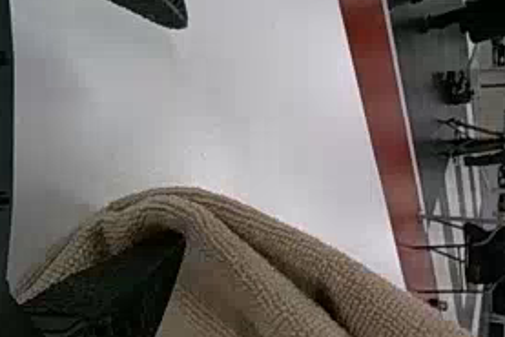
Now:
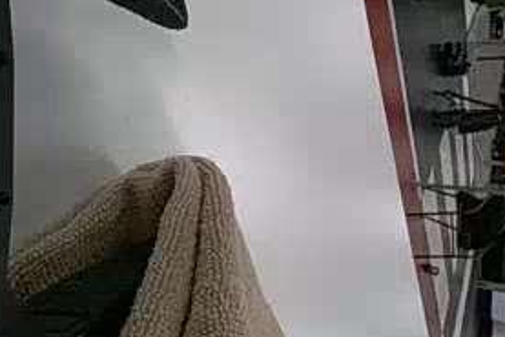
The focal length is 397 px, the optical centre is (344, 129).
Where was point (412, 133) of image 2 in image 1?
[416, 163]
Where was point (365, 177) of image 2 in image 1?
[354, 237]
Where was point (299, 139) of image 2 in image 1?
[274, 209]
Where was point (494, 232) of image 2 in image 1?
[504, 264]
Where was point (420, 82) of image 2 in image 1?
[423, 111]
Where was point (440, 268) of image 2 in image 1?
[448, 303]
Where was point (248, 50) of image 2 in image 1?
[209, 119]
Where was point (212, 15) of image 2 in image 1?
[162, 86]
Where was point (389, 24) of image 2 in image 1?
[390, 55]
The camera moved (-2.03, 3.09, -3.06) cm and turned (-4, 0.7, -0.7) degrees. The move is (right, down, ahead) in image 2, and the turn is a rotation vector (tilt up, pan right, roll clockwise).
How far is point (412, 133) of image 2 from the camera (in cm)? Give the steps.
Match in image 1: (416, 163)
Lens distortion: small
Without the rotation = (416, 163) rotated by (4, -0.7, 0.7) degrees = (411, 136)
Shift in y = 136 - 133 = 3 px, too small to triangulate
Depth ≈ 341.4 cm
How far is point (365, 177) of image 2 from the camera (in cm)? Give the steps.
Match in image 1: (354, 237)
Lens distortion: small
Without the rotation = (354, 237) rotated by (4, -0.7, 0.7) degrees = (348, 208)
Shift in y = 208 - 177 = 31 px
Pixels from centre = 208 - 129 = 79 px
Depth = (focal length * move down - pixels from centre * move ahead) / shift = (397 * 3.09 - 79 * (-3.06)) / 31 = (1226.73 - (-241.74)) / 31 = 1468.47 / 31 = 47.4 cm
